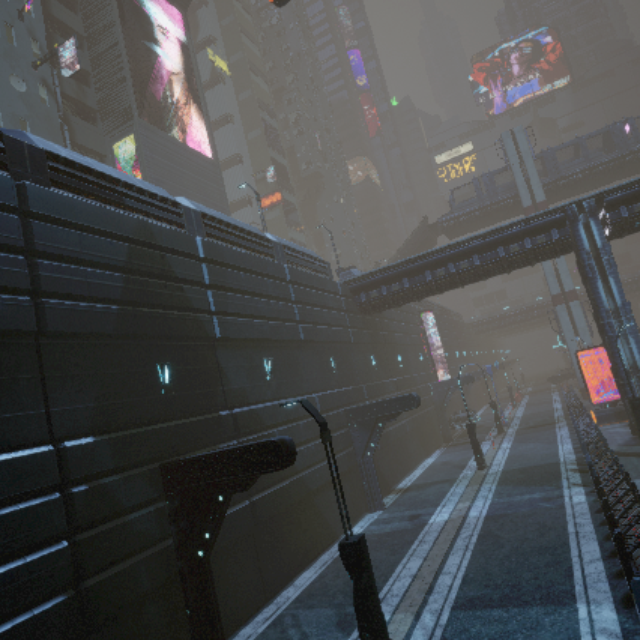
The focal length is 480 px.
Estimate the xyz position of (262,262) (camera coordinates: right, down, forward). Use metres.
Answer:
(-2.37, -2.39, 20.00)

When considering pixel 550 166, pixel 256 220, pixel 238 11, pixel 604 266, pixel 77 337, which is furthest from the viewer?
pixel 238 11

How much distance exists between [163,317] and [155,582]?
672cm

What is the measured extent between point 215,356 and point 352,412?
916 cm

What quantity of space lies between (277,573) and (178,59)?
1743 inches

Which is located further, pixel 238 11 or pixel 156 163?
pixel 238 11

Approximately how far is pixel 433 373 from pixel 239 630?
31597 millimetres

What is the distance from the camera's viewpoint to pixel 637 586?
7.97m

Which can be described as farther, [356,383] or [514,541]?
[356,383]

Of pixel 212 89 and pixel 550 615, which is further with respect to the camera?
pixel 212 89

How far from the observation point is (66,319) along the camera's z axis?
36.3 ft

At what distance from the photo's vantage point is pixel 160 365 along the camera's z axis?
44.1ft

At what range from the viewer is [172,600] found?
38.1ft

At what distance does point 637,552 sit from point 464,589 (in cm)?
417

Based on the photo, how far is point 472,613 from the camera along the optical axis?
10.8 meters

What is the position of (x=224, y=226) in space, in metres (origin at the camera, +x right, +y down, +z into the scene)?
(-3.75, -3.72, 19.22)

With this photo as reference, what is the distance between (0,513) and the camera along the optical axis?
8737 mm

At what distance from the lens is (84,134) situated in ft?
109

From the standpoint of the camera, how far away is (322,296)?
2462cm

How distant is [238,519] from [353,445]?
31.0 feet

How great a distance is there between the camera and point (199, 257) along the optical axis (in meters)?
16.4

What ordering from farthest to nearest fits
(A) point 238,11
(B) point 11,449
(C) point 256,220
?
(A) point 238,11 → (C) point 256,220 → (B) point 11,449

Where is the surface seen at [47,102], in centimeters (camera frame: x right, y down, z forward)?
(-1610, -1284, 2919)
